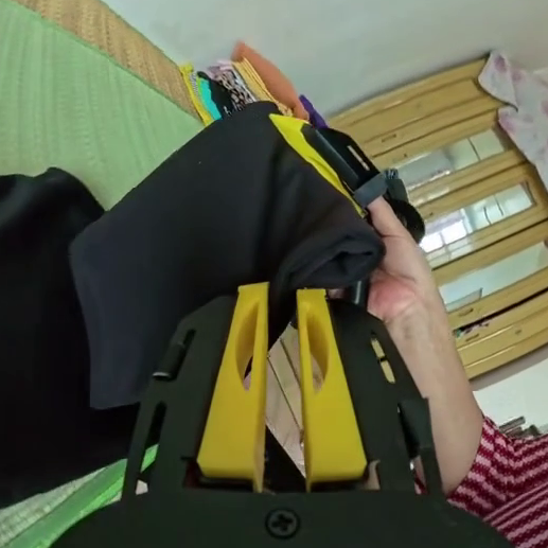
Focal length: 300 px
[request] What's the length of the vector from point <519, 321> to point <445, 53> (m)?
[reply] 1.47 metres
[request] Estimate depth: point <352, 438>. Use m.
[reply] 0.06 metres
[request] Tell me how far into the scene point <445, 53> sits, measured from the camera. Use m.
[reply] 1.17 metres
[request] Need the closer of point <353, 353> and point <431, 81> to the camera.
[reply] Point <353, 353>
[request] If I'm looking through this camera, how far away is point <343, 101> (m)?
[reply] 1.47 metres
